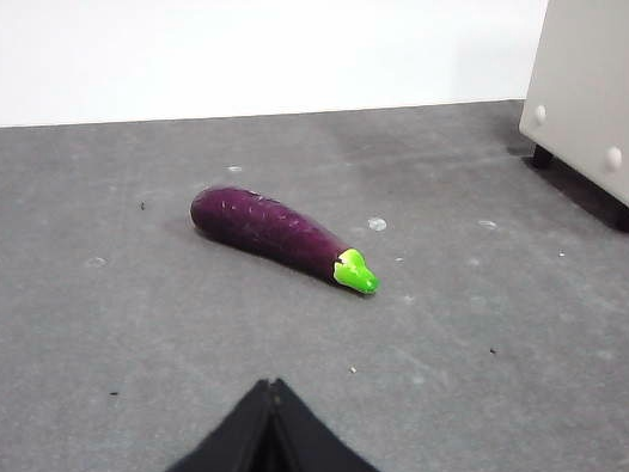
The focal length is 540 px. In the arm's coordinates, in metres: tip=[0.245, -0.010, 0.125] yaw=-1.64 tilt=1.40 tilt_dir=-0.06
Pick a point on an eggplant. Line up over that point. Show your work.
Eggplant: pixel (279, 233)
Where the gripper would land: below the picture
Error right in the picture: about 0.004 m
Error up in the picture: about 0.261 m
Picture right, in the arm's axes = (cos(yaw), sin(yaw)) = (cos(-1.64), sin(-1.64)) = (-0.069, -0.998)
Picture up, in the arm's axes = (-sin(yaw), cos(yaw)) = (0.998, -0.069)
Move = error right * picture right + error up * picture up = 0.004 * (-0.069, -0.998) + 0.261 * (0.998, -0.069) = (0.260, -0.022) m
Goal = tip + move = (0.245, -0.010) + (0.260, -0.022) = (0.505, -0.032) m
Length of the move = sqrt(0.260^2 + (-0.022)^2) = 0.261 m
Lined up to begin with (within 0.02 m)? 0.261 >= 0.02, so no
